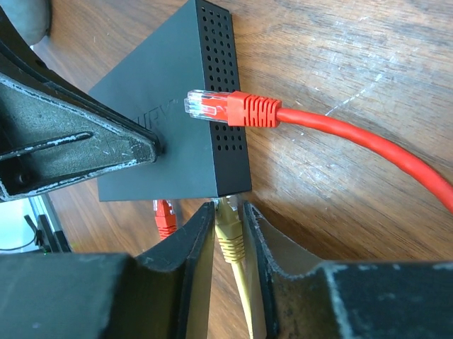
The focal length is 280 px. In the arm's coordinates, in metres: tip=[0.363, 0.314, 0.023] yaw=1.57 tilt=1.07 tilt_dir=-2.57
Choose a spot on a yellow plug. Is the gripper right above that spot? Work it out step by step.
Yellow plug: pixel (228, 225)
Going straight down, the gripper lands at: (229, 207)
Offset right in the image: about 0.003 m
Offset up in the image: about -0.009 m
Image right, in the arm's axes = (cos(yaw), sin(yaw)) = (cos(1.57), sin(1.57)) = (0.001, 1.000)
Image up, in the arm's axes = (-sin(yaw), cos(yaw)) = (-1.000, 0.001)
Move = offset right * image right + offset up * image up = 0.003 * (0.001, 1.000) + (-0.009) * (-1.000, 0.001) = (0.009, 0.003) m
New position = tip + move = (0.363, 0.314) + (0.009, 0.003) = (0.372, 0.317) m
Length of the move = sqrt(0.009^2 + 0.003^2) = 0.009 m
Lined up (within 0.02 m)? 0.009 < 0.02, so yes
